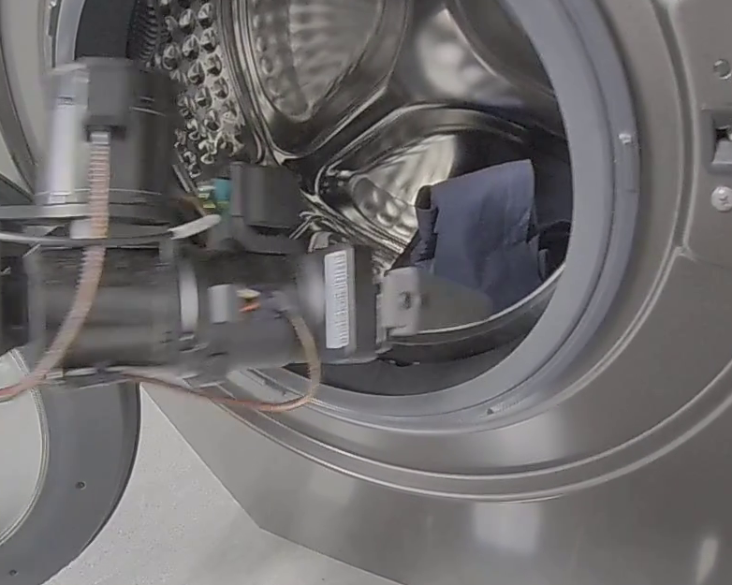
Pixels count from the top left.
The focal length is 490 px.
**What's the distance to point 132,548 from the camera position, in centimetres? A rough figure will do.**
Approximately 67 cm.

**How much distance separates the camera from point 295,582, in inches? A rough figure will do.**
21 in or so.

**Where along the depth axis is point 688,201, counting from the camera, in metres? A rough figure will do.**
Roughly 0.16 m.

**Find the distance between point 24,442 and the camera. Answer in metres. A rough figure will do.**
Roughly 0.33 m from the viewpoint.

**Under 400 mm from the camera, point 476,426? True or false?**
True.

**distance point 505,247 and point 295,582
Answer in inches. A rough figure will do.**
About 19 in, straight-line.

